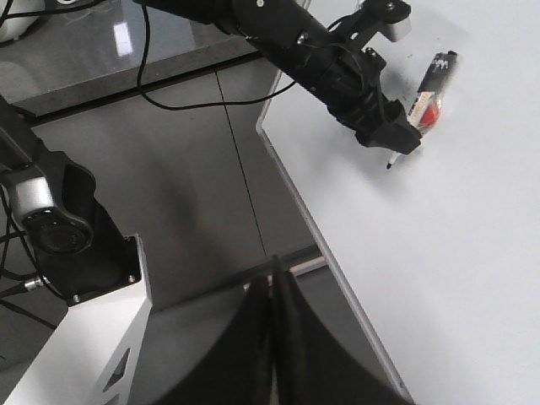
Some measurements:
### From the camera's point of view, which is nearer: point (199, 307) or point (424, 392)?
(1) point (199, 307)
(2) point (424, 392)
2

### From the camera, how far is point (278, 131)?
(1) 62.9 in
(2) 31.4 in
2

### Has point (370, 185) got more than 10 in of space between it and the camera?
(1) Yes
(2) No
1

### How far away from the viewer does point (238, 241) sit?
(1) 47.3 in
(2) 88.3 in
1

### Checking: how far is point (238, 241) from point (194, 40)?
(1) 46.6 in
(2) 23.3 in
2

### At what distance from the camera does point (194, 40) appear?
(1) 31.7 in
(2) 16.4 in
1

